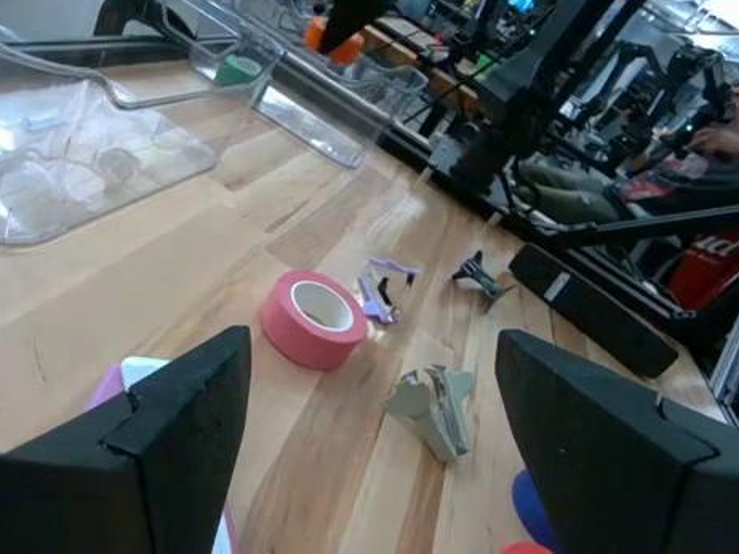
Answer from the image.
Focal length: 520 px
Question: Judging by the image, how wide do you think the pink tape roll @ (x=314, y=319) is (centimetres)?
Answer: 6.1

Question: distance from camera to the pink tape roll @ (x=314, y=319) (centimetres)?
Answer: 32.4

